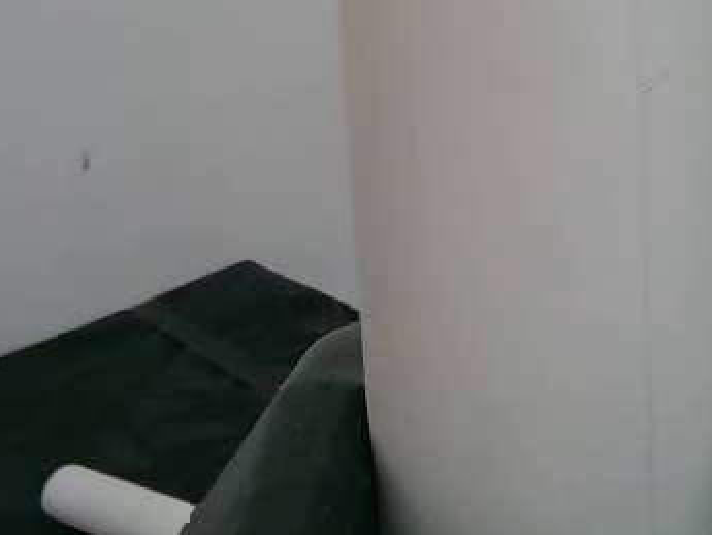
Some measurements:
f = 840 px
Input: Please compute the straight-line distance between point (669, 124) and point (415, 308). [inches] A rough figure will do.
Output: 1
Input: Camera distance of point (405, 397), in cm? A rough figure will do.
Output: 7
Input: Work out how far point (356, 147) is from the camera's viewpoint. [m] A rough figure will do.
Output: 0.07
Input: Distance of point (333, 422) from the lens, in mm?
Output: 72
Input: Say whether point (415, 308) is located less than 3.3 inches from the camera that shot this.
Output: yes
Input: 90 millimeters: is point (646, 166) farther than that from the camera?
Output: no
